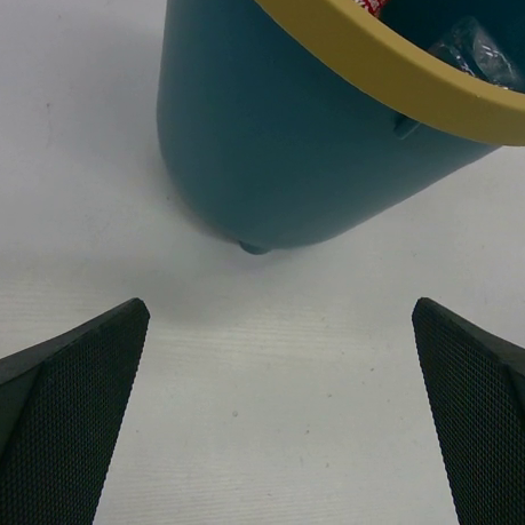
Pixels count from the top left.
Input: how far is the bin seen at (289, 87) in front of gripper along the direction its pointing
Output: Roughly 0.094m.
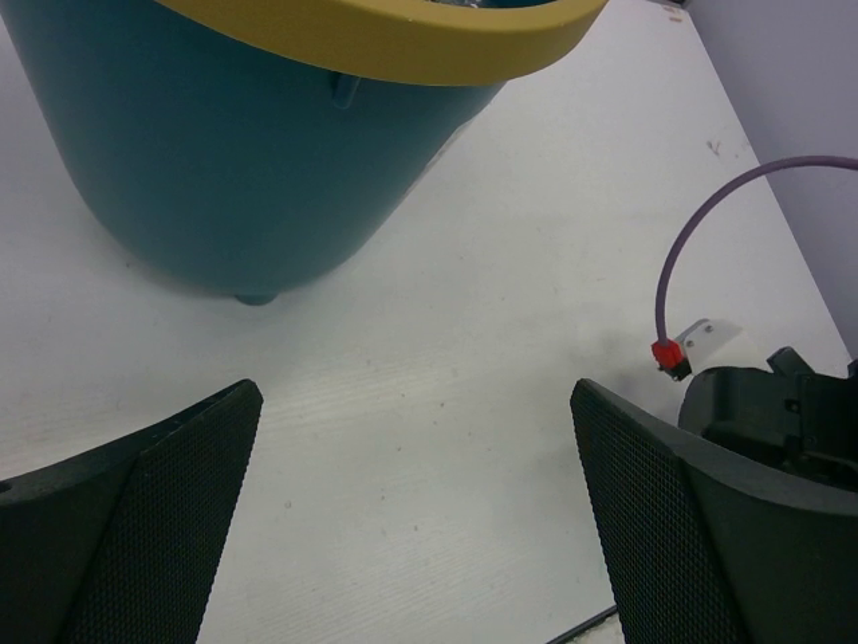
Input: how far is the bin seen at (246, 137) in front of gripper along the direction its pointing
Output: Roughly 0.085m.
